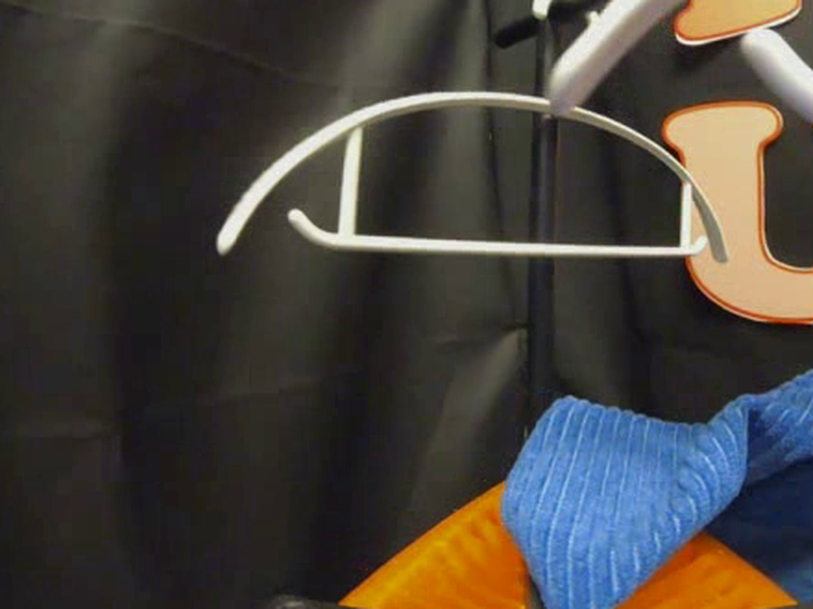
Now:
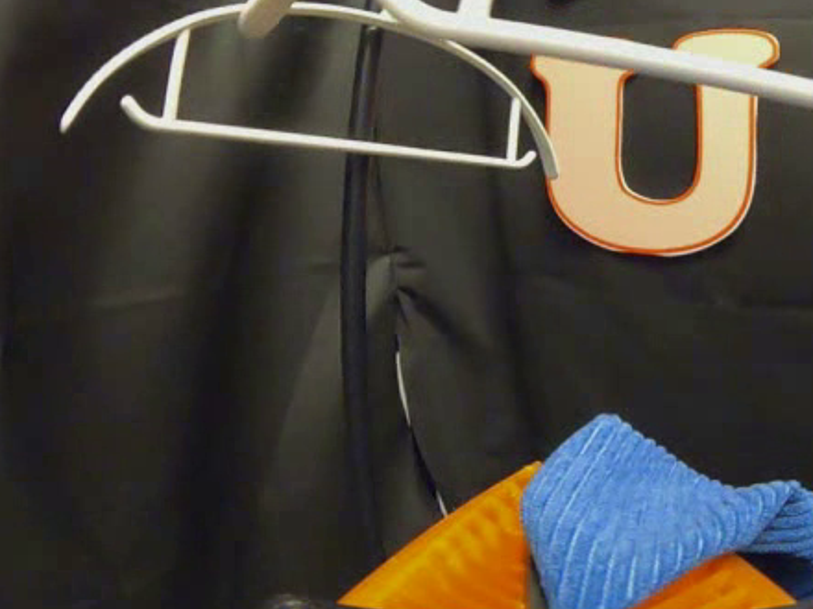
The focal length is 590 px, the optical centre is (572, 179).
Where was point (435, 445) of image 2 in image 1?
hidden
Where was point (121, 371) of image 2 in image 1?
[246, 466]
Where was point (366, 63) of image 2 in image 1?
[537, 152]
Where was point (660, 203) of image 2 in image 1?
[807, 271]
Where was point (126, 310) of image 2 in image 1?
[251, 404]
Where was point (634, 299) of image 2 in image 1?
[781, 369]
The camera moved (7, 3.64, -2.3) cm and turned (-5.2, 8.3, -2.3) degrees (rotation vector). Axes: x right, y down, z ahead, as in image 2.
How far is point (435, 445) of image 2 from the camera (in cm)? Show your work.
Same point in image 1: hidden, so can't triangulate
Estimated depth ~ 86.2 cm
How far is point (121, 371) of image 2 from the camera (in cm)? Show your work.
Same point in image 1: (246, 466)
Lens distortion: too large to triangulate
Estimated depth ~ 42.4 cm
